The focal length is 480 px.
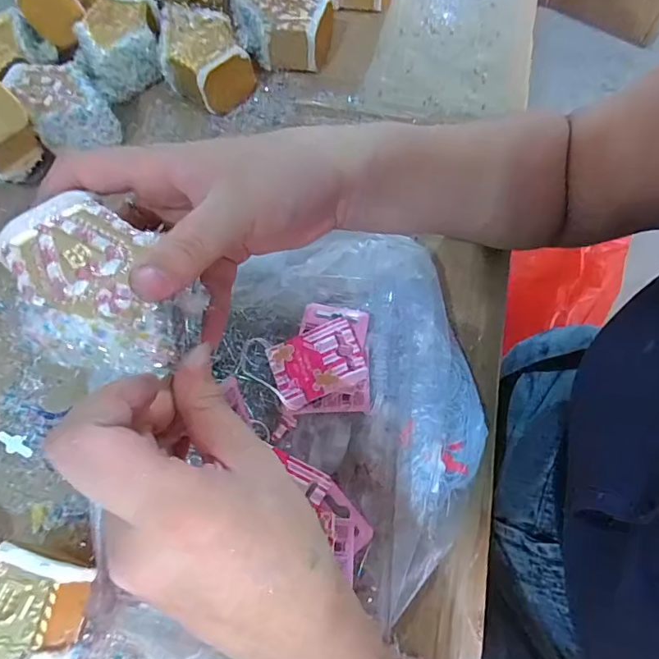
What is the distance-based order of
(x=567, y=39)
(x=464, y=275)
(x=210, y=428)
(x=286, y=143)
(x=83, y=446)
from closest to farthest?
1. (x=83, y=446)
2. (x=210, y=428)
3. (x=286, y=143)
4. (x=464, y=275)
5. (x=567, y=39)

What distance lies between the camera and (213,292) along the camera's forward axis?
0.847 ft

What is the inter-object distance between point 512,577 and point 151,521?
1.145ft

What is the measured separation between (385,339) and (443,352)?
0.042 m

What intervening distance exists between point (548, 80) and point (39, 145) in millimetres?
1398

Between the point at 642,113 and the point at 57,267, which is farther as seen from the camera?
the point at 642,113

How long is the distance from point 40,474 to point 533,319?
2.969ft

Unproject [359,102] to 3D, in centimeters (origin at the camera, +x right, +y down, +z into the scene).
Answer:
(2.7, -20.1, 43.1)

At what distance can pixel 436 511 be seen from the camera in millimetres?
302

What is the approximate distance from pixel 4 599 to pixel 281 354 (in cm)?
20.3

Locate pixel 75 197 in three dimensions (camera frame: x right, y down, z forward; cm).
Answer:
(-11.3, -5.8, 21.8)

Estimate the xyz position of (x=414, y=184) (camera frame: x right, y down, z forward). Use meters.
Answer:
(0.049, -0.082, 0.275)

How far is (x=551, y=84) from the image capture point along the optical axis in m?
1.354

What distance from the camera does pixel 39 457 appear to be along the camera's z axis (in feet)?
1.099

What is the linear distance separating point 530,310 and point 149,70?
81.3 cm

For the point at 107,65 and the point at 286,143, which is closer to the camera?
the point at 286,143

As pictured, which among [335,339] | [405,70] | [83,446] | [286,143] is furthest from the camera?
[405,70]

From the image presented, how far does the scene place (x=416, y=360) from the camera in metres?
0.326

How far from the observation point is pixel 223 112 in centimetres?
43.0

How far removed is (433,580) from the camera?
29.9 cm

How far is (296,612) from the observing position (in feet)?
0.577

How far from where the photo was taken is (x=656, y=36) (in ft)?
4.596

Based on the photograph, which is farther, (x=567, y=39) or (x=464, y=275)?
(x=567, y=39)
